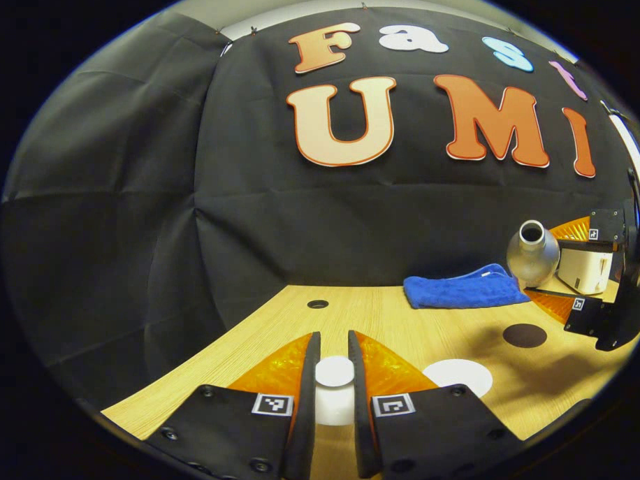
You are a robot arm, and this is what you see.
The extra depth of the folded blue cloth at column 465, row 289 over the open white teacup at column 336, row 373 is 36.9 cm.
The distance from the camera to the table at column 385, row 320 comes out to 45.1 cm.
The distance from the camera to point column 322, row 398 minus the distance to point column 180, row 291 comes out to -46.6 cm.
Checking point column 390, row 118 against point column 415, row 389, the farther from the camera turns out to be point column 390, row 118.
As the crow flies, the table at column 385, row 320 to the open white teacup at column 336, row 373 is 40.5 cm.
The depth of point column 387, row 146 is 53.9 cm.
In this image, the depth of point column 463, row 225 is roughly 53.6 cm.
